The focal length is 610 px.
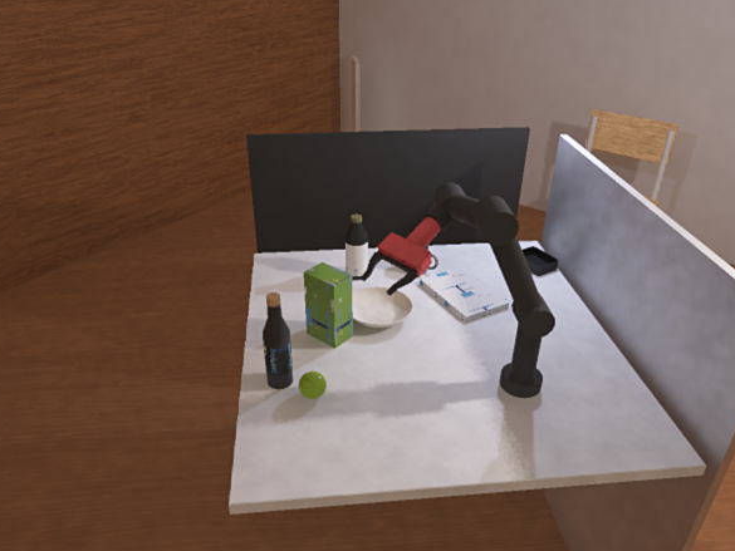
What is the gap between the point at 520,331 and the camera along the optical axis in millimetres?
1290

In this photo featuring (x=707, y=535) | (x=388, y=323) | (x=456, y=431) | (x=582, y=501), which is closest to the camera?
(x=456, y=431)

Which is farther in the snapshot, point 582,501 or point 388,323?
point 582,501

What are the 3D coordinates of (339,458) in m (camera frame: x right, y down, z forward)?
(-0.055, 0.362, 1.192)

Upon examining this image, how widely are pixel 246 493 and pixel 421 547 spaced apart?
39.19 inches

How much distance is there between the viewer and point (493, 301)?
1650 mm

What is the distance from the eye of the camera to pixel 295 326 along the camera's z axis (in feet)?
5.154

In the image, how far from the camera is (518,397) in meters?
1.344

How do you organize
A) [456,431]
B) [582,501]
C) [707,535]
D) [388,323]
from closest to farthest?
[456,431], [388,323], [582,501], [707,535]

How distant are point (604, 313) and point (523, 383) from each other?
41.4 centimetres

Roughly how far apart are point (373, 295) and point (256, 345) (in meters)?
0.357

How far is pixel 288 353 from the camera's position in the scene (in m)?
1.329

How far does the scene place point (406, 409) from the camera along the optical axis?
4.304 ft

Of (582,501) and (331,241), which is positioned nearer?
(582,501)

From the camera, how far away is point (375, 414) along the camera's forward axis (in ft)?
4.258

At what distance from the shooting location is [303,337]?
1534 millimetres

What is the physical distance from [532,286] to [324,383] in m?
0.486

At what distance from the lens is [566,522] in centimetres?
192.1

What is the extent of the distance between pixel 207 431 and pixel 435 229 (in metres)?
1.471

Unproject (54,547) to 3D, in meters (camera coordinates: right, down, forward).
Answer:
(-0.983, 0.857, 1.893)

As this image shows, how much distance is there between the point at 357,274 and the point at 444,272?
255 mm

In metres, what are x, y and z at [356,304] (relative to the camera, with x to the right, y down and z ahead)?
(-0.031, 0.078, 1.638)
